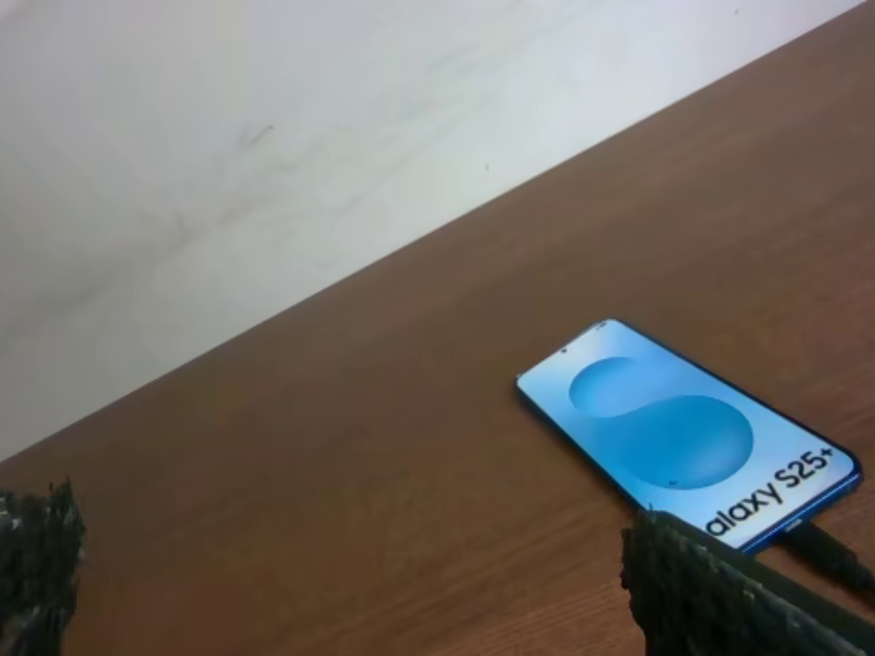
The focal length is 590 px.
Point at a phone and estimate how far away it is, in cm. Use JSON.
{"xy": [710, 458], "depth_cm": 25.6}
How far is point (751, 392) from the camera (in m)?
0.278
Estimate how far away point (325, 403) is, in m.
0.454
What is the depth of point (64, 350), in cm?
64.5
